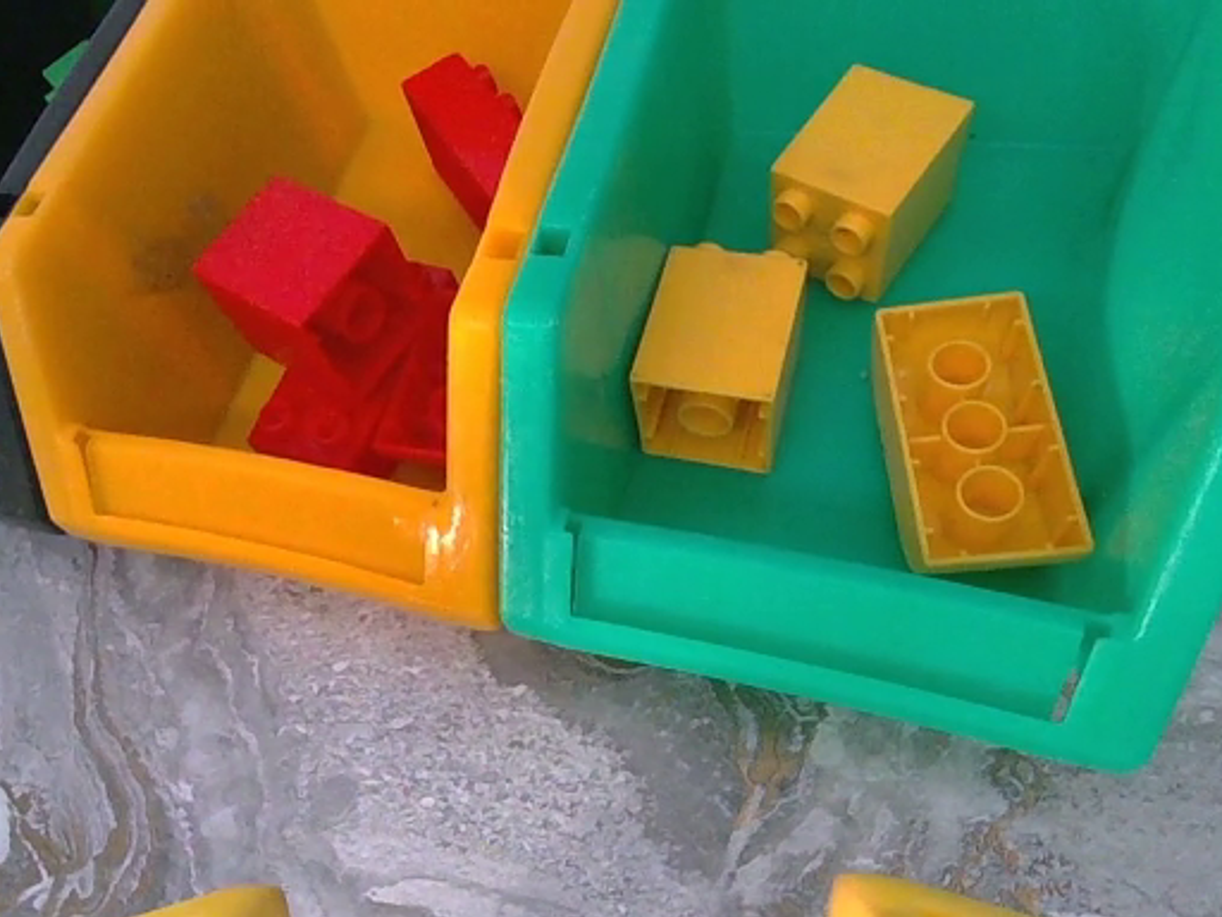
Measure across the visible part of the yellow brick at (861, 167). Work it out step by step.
True size ≈ 4.1 cm
Endpoints: (804, 126), (934, 220)
Apparent size = √((934 − 804)² + (220 − 126)²) = 160 px
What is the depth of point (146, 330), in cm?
23.3
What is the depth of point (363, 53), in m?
0.282
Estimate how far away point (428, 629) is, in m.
0.232
